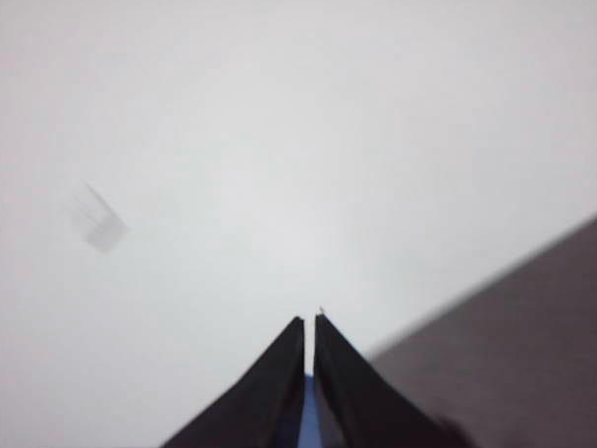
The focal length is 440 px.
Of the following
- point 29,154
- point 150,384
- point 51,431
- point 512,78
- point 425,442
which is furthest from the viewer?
point 51,431

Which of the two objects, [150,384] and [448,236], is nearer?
[448,236]

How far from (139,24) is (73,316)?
56.4 cm

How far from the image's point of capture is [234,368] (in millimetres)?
860

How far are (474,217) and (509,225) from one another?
0.051 meters

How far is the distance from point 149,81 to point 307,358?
1.809 feet

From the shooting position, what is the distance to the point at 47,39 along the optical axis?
0.684 meters

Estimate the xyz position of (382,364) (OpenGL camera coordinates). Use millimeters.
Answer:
(139, -233, -734)

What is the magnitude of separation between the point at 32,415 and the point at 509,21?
1.172 metres

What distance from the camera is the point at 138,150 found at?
748 mm

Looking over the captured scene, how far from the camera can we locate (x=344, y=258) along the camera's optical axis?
77.1 cm

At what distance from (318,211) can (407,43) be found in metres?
0.296

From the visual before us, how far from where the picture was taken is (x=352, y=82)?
0.689m

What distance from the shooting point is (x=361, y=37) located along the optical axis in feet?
2.190

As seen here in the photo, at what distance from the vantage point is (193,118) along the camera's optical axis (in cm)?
71.9

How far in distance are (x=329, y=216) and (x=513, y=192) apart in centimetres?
28.9

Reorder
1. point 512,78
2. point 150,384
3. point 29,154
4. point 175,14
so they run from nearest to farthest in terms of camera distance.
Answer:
point 512,78
point 175,14
point 29,154
point 150,384

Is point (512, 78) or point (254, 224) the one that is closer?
point (512, 78)

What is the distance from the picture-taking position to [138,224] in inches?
31.93

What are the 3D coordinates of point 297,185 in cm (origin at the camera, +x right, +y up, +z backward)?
(-0.2, 6.7, -75.7)

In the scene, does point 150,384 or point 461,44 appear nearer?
point 461,44

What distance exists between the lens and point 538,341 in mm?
494

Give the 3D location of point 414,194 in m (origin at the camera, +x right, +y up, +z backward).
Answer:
(0.187, 0.048, -0.709)
